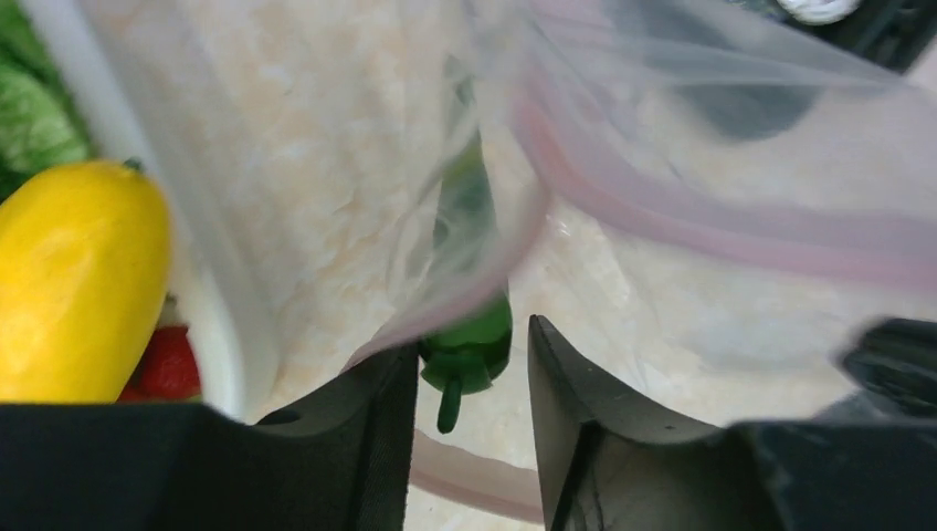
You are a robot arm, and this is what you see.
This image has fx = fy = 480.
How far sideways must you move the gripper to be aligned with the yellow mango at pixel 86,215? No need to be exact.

12 centimeters to the left

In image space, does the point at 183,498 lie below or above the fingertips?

below

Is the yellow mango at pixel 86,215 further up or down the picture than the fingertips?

up

